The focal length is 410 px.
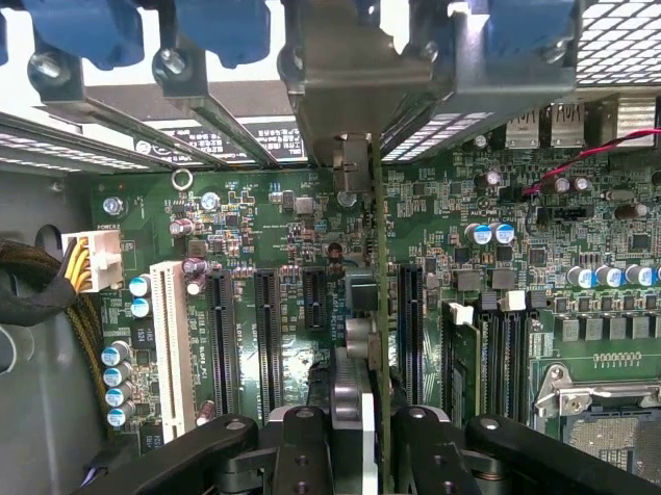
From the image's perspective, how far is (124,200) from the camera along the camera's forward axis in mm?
174

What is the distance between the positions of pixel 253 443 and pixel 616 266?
17.2 cm

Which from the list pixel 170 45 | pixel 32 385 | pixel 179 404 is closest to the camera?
pixel 170 45

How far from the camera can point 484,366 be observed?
18.2 centimetres

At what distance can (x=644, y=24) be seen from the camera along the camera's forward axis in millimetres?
92

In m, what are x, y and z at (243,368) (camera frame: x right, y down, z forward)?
(-0.039, 0.054, 0.181)

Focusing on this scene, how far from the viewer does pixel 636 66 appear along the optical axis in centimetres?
11.9

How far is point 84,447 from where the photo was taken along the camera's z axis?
0.172 m

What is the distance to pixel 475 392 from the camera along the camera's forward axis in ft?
0.531

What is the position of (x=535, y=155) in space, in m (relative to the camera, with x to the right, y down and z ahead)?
(0.088, -0.039, 0.175)

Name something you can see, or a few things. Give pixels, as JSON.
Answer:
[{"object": "gpu", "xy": [379, 309]}]

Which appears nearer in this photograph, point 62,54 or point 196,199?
point 62,54

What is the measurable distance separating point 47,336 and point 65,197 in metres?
0.056

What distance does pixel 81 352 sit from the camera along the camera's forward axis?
0.175 meters

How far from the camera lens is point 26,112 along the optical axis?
0.258 feet

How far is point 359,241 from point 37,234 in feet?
0.413

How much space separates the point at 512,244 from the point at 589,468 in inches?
4.40
